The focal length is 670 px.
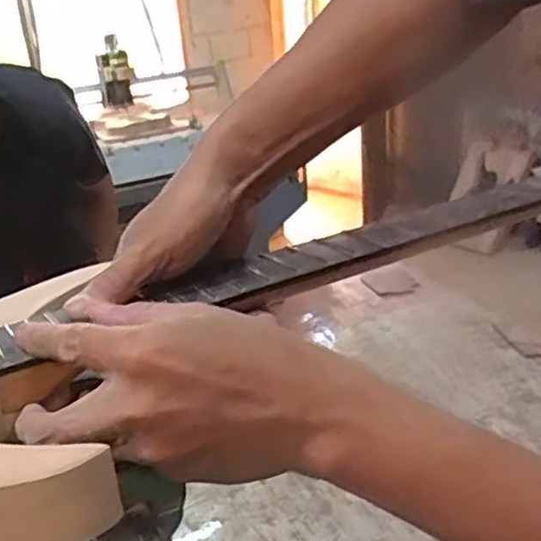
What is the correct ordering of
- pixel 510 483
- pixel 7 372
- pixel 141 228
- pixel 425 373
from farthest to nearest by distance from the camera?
pixel 425 373
pixel 141 228
pixel 7 372
pixel 510 483

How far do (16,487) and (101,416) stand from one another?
50 mm

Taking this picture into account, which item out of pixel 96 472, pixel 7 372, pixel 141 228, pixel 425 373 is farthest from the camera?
pixel 425 373

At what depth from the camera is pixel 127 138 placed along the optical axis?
2632 mm

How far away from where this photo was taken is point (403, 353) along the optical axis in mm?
2519

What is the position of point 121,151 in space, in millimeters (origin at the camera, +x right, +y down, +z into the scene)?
(-563, -443, 2554)

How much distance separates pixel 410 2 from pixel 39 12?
2.57 metres

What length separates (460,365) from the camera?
238.8cm

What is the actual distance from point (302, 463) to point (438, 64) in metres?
0.28

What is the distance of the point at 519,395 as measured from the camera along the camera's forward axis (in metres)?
2.19

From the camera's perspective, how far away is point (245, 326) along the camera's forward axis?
0.31m

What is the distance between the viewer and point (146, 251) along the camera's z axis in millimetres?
386

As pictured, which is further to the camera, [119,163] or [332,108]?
[119,163]

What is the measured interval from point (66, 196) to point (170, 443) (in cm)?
127.7

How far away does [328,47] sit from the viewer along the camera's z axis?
43.8 centimetres

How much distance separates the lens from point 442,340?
8.402 ft

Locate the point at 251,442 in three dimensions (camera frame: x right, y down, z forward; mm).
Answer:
(-9, 77, 298)

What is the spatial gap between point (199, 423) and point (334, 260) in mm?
172

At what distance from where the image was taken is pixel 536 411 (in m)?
2.09

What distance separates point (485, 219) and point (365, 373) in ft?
0.72

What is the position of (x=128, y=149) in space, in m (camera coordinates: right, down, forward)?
(-0.541, -0.453, 2.580)

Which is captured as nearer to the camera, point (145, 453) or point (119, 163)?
point (145, 453)

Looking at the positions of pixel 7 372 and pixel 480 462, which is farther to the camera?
pixel 7 372
